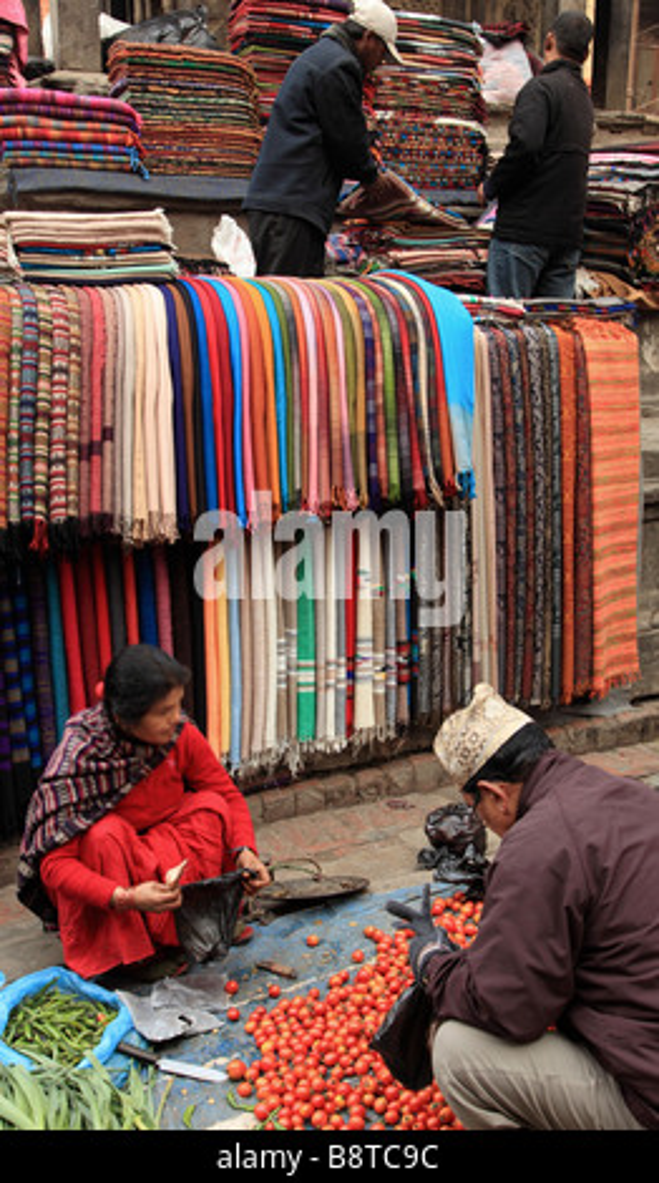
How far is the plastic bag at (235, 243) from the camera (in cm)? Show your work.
Edge pixels: (225, 215), (242, 279)
Actual size ≈ 29.1 cm
Size in pixels = √((242 - 225)² + (279 - 215)²) = 66 px
Focal length ≈ 1050 px
Depth = focal length · actual size / size in pixels = 1050 · 29.1 / 66 = 463.0 cm
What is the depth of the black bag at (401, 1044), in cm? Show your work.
Edge pixels: (413, 983), (415, 1092)
Actual size ≈ 24.6 cm
Size in pixels = √((415 - 413)² + (1092 - 983)²) = 109 px
Depth = focal length · actual size / size in pixels = 1050 · 24.6 / 109 = 237.0 cm
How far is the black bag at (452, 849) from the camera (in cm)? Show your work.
Edge pixels: (467, 805), (468, 894)
Actual size ≈ 30.8 cm
Size in pixels = √((468 - 467)² + (894 - 805)²) = 89 px
Depth = focal length · actual size / size in pixels = 1050 · 30.8 / 89 = 363.4 cm
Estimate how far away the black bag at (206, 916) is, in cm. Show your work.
Edge pixels: (220, 875), (202, 963)
Actual size ≈ 25.7 cm
Size in pixels = √((220 - 202)² + (963 - 875)²) = 90 px
Depth = focal length · actual size / size in pixels = 1050 · 25.7 / 90 = 299.8 cm
